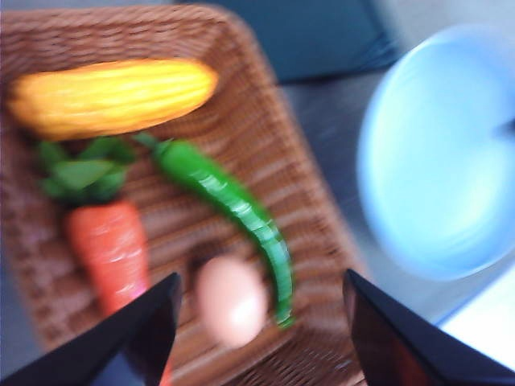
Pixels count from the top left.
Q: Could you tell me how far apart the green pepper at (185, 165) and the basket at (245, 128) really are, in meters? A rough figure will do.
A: about 0.07 meters
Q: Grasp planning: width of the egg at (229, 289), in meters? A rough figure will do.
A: about 0.05 meters
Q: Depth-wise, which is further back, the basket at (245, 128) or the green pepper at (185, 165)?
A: the basket
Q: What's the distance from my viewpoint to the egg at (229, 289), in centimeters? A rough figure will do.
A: about 24 centimeters
